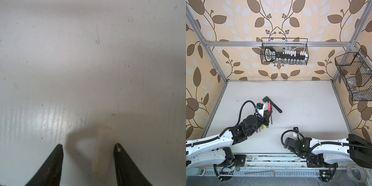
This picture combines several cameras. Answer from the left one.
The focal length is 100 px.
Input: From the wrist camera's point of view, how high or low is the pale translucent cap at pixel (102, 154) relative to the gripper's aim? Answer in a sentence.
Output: Seen from the wrist camera, the pale translucent cap at pixel (102, 154) sits off the gripper axis vertically, at 0.7 cm down.
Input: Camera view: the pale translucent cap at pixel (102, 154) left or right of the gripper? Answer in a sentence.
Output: To line up with the pale translucent cap at pixel (102, 154), the gripper must shift right.
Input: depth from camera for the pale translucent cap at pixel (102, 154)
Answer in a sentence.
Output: The range from the camera to the pale translucent cap at pixel (102, 154) is 9.8 cm.
